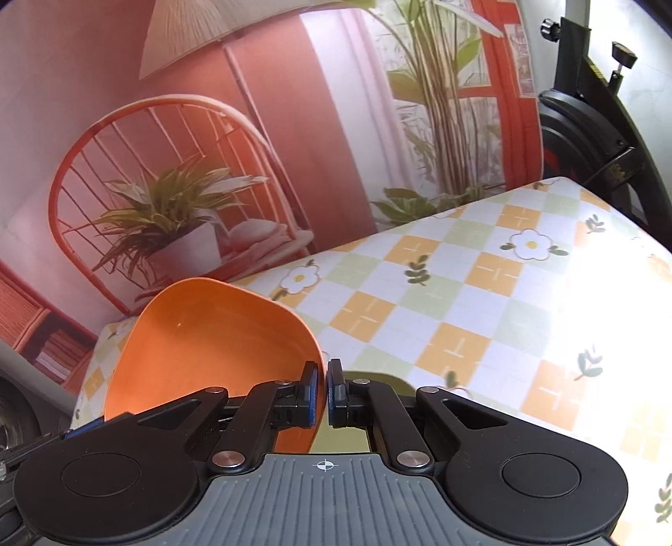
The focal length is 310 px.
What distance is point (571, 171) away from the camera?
504 mm

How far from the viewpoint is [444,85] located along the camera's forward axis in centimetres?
40.2

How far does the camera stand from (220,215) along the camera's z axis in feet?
1.649

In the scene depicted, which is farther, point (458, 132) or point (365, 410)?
point (458, 132)

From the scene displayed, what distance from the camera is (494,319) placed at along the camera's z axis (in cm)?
28.6

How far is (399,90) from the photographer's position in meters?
0.408

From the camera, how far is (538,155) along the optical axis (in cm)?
48.4

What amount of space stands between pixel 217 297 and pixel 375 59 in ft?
1.385

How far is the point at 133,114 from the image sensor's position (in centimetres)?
32.6

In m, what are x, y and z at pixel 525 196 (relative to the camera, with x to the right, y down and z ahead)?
(0.307, -0.145, 0.383)

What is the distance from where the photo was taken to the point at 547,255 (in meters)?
0.304

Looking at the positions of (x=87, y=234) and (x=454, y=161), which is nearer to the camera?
(x=87, y=234)

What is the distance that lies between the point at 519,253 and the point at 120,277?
65.8 cm

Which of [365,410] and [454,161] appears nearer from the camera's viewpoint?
[365,410]

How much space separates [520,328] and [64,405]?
4.098ft

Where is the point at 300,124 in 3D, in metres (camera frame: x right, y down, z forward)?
(-0.031, -0.252, 0.421)

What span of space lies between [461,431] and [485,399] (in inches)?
8.74
